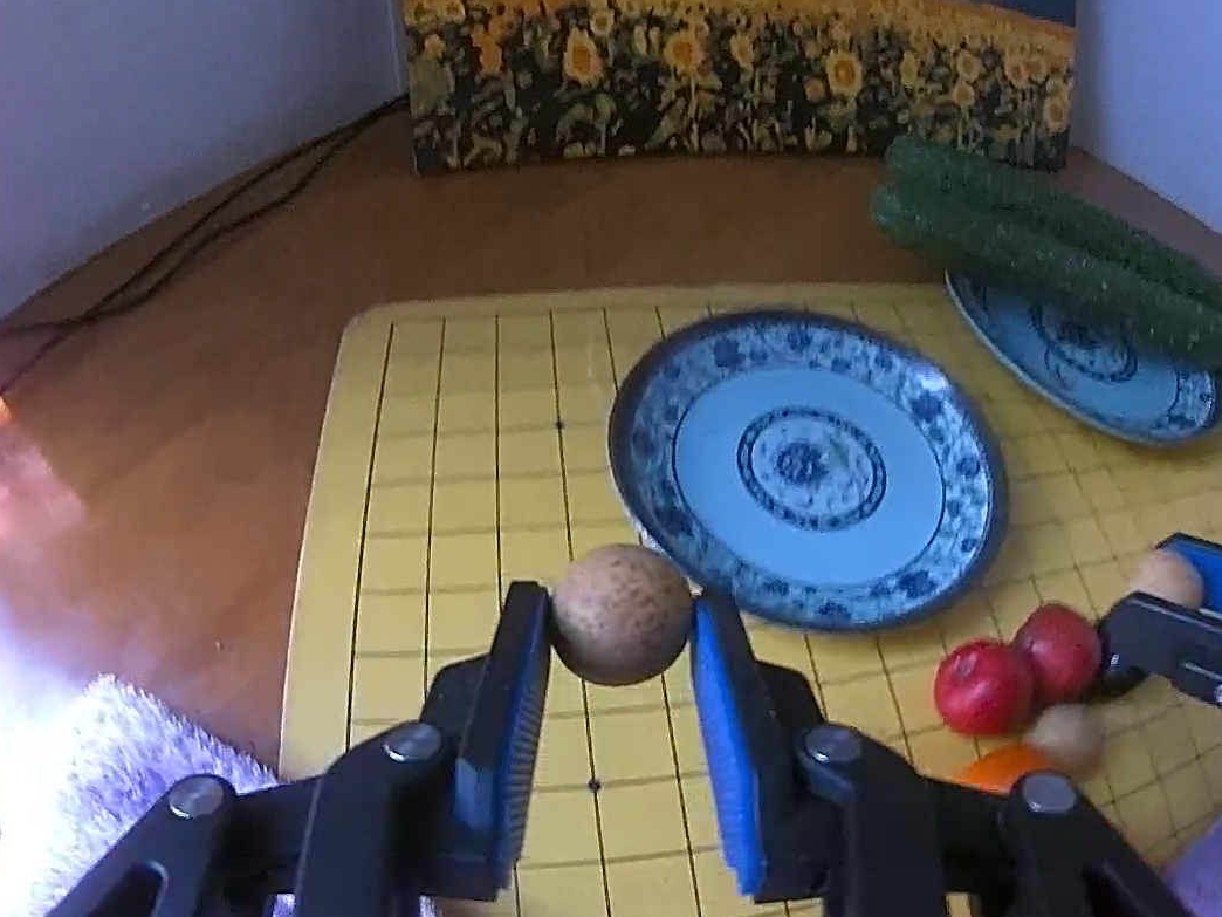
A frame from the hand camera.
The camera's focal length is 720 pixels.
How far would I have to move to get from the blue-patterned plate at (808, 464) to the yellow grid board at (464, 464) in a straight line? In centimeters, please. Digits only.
12.5
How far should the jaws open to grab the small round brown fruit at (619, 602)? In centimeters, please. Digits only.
2.2
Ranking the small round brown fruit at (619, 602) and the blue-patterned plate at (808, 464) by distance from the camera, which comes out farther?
blue-patterned plate
